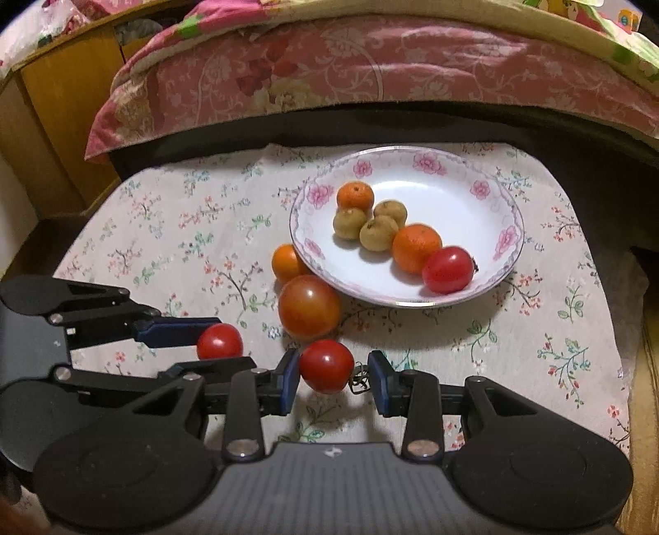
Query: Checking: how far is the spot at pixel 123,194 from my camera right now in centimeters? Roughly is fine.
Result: About 37 centimetres
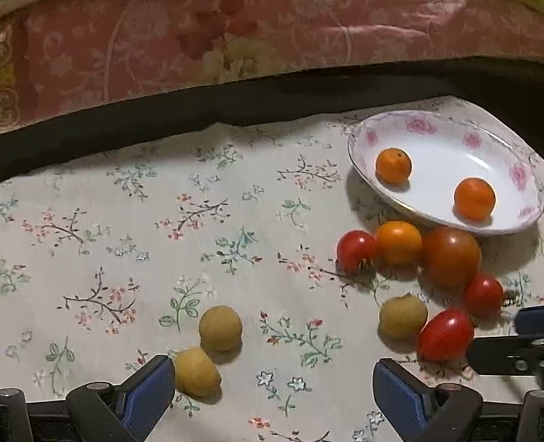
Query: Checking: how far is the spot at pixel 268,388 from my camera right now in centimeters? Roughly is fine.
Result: About 22 centimetres
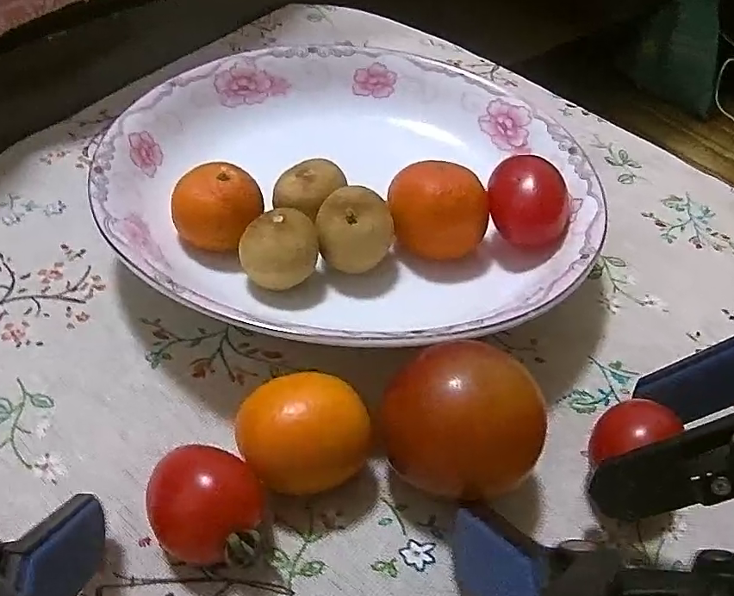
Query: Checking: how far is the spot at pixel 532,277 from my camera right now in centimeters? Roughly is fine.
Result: About 21 centimetres
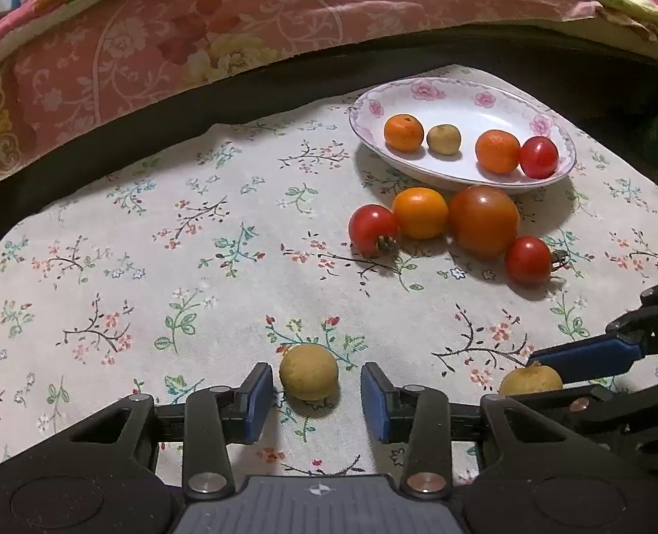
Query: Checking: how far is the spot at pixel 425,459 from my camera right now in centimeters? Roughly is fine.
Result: About 7 centimetres
